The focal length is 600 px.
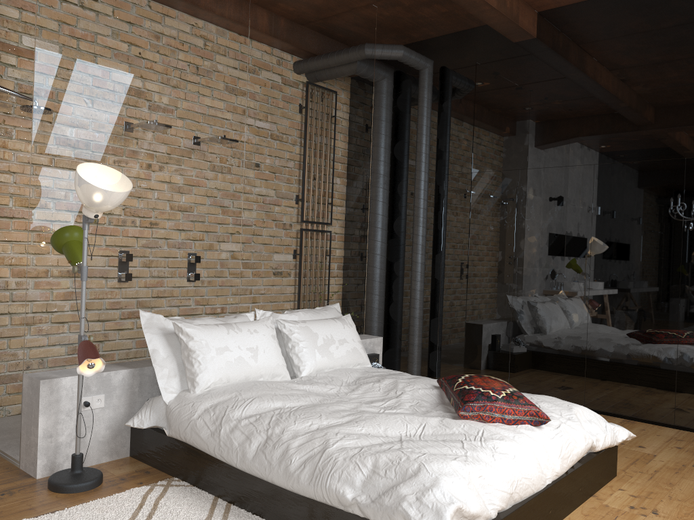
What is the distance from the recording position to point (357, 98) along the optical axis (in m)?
5.09

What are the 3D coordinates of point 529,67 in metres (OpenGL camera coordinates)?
(1.60, 1.69, -5.27)

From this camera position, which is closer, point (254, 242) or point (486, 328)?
point (254, 242)

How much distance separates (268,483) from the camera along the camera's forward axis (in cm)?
263

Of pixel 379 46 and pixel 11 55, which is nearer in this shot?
pixel 11 55

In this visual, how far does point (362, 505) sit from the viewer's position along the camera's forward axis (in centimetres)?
222

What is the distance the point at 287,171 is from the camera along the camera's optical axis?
4503 millimetres

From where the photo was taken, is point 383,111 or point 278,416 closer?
point 278,416

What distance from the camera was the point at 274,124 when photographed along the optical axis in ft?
14.4

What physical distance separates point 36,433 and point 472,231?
3.92 metres

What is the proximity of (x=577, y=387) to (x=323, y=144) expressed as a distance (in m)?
2.87

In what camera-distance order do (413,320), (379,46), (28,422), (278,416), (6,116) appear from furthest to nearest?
(413,320), (379,46), (6,116), (28,422), (278,416)

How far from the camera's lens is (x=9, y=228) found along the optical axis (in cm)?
403

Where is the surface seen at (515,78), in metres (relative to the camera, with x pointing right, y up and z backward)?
(1.50, 1.61, -5.35)

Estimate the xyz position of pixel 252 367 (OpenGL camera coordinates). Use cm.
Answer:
(-55, -62, -347)

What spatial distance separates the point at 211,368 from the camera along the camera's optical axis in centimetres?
327

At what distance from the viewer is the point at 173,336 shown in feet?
11.2

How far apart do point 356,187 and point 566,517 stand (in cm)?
310

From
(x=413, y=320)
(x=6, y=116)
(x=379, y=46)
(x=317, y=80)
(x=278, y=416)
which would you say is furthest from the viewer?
(x=413, y=320)

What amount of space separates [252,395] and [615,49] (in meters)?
3.93

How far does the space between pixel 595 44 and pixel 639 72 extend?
0.45 m

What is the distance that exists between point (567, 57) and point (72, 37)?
3827 mm

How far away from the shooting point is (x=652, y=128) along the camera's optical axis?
461 cm
